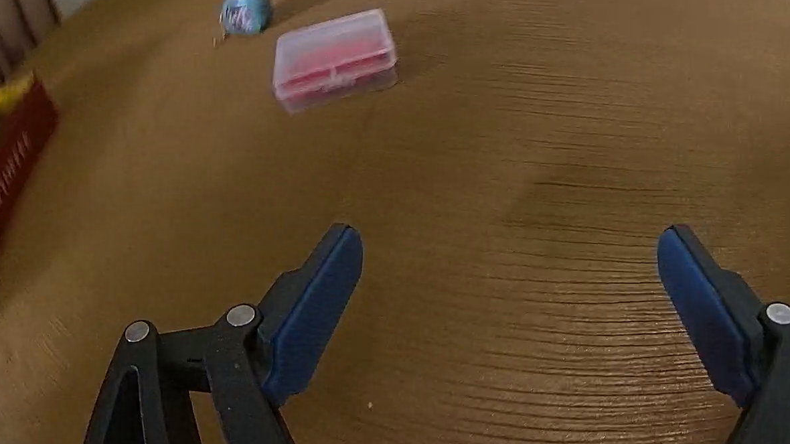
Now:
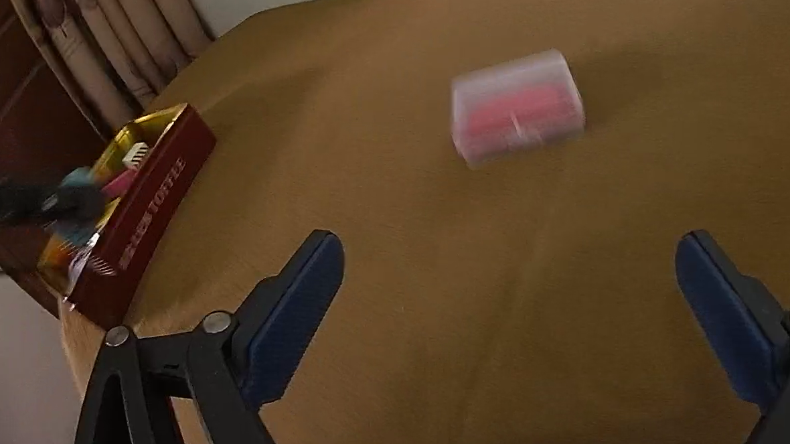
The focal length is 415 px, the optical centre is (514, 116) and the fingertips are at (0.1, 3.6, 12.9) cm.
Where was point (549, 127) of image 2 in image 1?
[365, 76]
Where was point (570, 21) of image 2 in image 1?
out of view
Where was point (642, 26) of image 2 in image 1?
out of view
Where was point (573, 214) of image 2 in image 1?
[386, 155]
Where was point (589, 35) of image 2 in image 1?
[409, 0]
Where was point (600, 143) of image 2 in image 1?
[411, 92]
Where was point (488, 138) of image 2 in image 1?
[307, 86]
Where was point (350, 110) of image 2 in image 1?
[184, 75]
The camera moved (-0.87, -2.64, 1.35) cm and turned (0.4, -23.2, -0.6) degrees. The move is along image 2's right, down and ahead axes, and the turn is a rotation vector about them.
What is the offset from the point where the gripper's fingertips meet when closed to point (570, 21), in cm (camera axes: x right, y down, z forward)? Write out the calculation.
Same point in image 1: out of view, so can't triangulate
Depth ≈ 31.9 cm
Right of the camera ≈ 4.4 cm
Down from the camera ≈ -7.6 cm
Offset = (right, down, depth) - fingertips = (4.4, -7.6, 31.9) - (0.1, 3.6, 12.9) = (4.3, -11.2, 19.0) cm
If I closed now, would that point be between the fingertips? no
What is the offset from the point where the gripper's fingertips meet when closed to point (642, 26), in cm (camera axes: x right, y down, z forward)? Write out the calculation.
Same point in image 1: out of view, so can't triangulate
Depth ≈ 28.9 cm
Right of the camera ≈ 9.4 cm
Down from the camera ≈ -6.6 cm
Offset = (right, down, depth) - fingertips = (9.4, -6.6, 28.9) - (0.1, 3.6, 12.9) = (9.3, -10.2, 16.0) cm
If I closed now, would that point be between the fingertips? no
